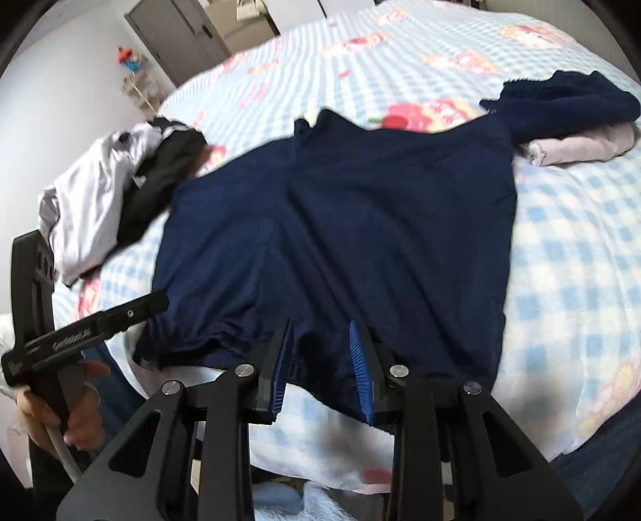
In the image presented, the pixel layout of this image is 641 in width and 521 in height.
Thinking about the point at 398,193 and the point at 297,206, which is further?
the point at 297,206

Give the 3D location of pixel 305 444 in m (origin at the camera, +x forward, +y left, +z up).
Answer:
(0.122, 0.008, -0.115)

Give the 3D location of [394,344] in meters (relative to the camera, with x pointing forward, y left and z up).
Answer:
(0.122, -0.041, -0.045)

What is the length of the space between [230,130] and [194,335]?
389 mm

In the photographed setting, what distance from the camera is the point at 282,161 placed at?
0.816ft

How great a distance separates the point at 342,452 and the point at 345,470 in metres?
0.01

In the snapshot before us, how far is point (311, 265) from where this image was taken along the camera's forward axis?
16.6 centimetres

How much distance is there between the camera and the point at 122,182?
0.28 meters

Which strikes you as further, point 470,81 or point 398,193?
point 470,81

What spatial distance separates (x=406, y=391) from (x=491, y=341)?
6.9 cm

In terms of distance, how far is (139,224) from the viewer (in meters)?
0.31

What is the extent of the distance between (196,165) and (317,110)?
0.22 metres

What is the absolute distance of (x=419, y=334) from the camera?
0.392 feet

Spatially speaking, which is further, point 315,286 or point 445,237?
point 315,286

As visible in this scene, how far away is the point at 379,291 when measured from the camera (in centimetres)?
14.0

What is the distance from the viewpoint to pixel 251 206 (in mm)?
227

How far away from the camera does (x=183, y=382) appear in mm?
169
